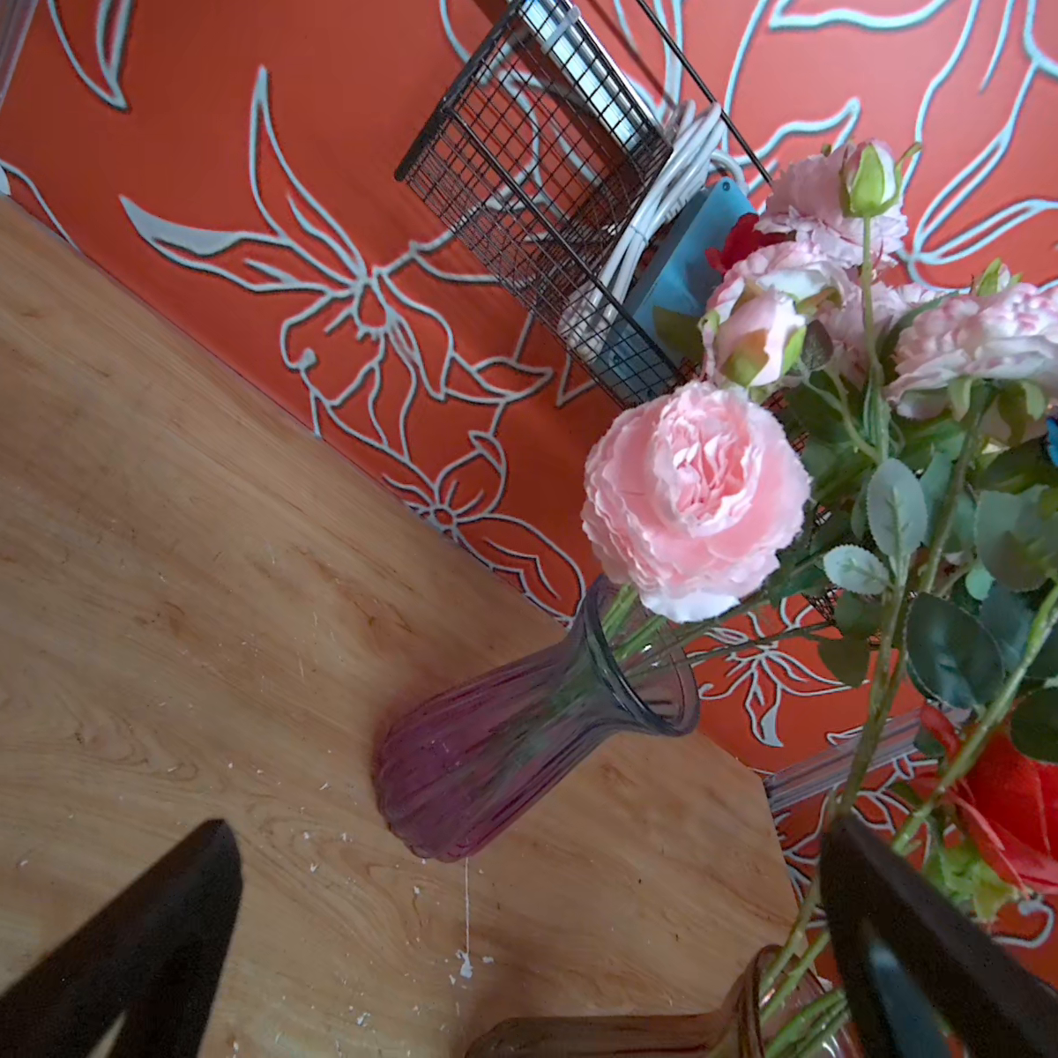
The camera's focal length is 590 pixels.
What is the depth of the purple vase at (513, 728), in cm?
40.0
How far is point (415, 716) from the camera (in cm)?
42.7
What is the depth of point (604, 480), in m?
0.207
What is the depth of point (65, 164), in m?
0.492
